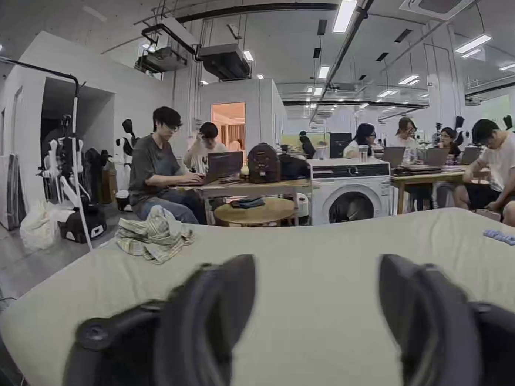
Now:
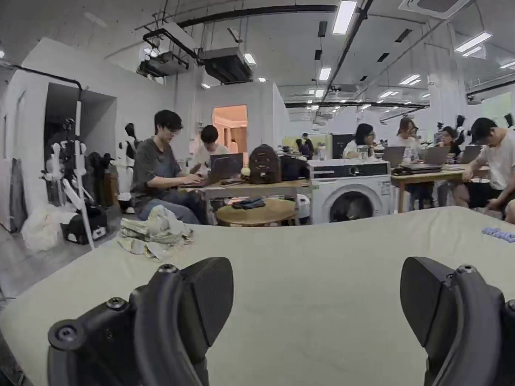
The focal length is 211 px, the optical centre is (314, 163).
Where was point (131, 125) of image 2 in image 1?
[128, 121]
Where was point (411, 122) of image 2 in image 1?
[411, 122]
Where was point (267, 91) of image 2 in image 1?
[266, 88]
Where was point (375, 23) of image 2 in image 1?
[375, 22]
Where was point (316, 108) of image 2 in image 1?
[314, 106]
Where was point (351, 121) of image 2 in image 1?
[349, 120]
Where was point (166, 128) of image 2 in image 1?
[165, 125]
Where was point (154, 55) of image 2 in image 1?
[152, 50]
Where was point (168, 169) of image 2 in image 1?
[167, 166]
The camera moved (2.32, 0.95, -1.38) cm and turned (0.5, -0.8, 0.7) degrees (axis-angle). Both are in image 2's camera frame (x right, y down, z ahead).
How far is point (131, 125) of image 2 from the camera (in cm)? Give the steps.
Match in image 1: (128, 121)
Lens distortion: too large to triangulate
Depth by eye ≈ 263.6 cm
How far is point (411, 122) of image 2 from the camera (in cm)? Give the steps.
Match in image 1: (411, 122)
Lens distortion: too large to triangulate
Depth by eye ≈ 233.6 cm
